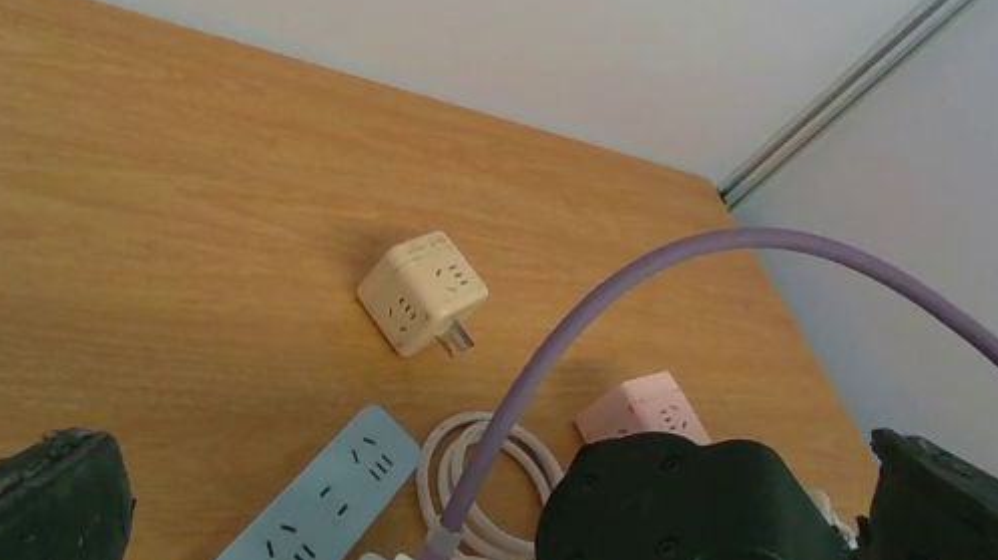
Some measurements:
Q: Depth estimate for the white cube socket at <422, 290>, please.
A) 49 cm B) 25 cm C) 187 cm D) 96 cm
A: A
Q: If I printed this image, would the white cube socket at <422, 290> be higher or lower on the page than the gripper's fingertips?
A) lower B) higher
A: B
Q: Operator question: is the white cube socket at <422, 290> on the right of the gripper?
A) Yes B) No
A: B
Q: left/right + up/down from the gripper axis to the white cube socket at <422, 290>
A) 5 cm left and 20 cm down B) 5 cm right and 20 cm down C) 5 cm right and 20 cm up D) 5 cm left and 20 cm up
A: A
